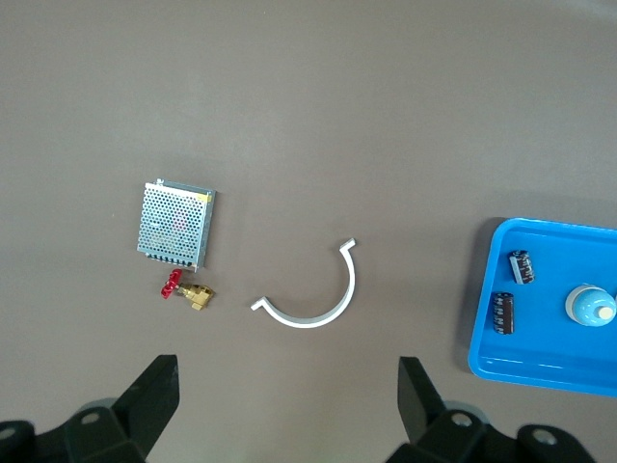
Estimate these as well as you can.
lens-to-white curved clip at (309, 323) distance: 24 in
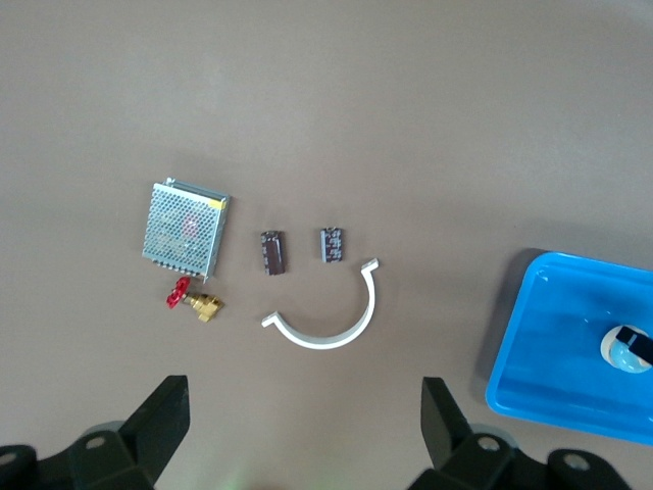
lens-to-tray at (551, 347) distance: 24 in
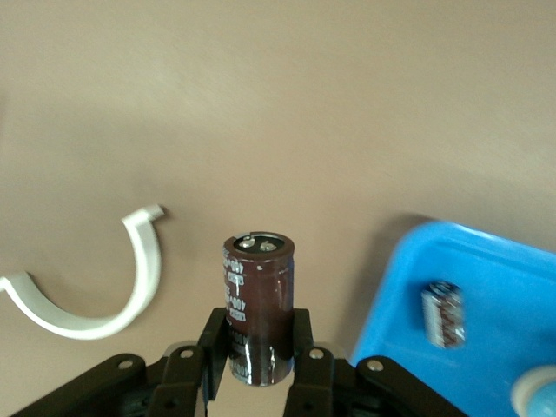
lens-to-electrolytic capacitor at (256, 304) distance: 5 in
